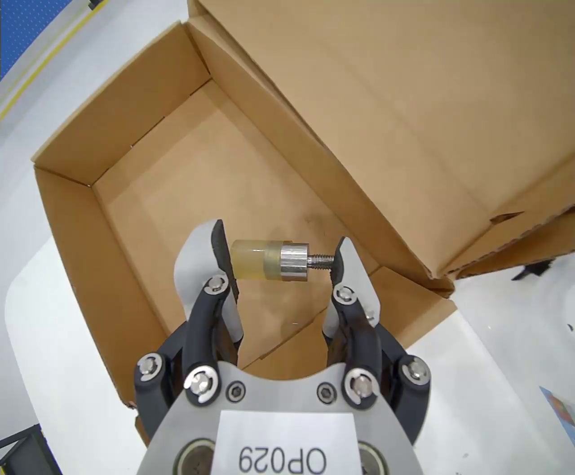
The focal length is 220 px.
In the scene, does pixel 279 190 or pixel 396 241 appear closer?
pixel 396 241

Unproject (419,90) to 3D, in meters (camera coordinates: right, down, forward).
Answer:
(0.101, -0.106, 0.144)

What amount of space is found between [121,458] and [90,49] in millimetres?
2127

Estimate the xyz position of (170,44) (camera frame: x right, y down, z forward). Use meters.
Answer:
(-0.101, -0.186, 0.191)

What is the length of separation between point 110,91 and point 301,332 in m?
0.281

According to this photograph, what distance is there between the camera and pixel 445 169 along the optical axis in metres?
0.133

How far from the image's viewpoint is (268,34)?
15.7 cm

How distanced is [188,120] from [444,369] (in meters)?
0.340

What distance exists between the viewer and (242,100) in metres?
0.204

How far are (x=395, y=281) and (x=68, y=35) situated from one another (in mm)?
2523

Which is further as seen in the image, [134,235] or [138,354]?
[134,235]

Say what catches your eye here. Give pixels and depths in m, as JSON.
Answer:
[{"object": "cardboard box", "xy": [135, 148], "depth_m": 0.244}]

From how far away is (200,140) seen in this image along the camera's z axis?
231 mm

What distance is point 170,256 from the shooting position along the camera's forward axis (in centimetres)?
21.7

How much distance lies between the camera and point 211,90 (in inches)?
9.42

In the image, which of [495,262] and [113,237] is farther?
[113,237]

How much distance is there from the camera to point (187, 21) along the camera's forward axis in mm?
183

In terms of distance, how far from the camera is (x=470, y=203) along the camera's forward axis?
0.404 ft
